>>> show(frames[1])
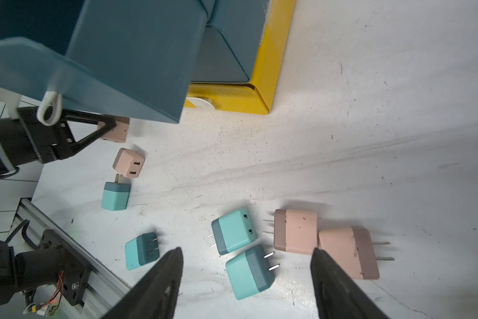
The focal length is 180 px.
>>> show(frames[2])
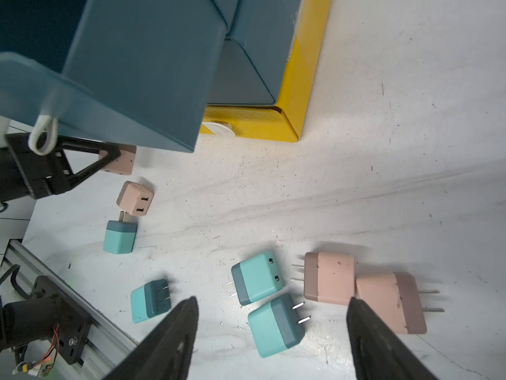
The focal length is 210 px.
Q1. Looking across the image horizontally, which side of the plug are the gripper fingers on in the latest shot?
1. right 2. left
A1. 1.

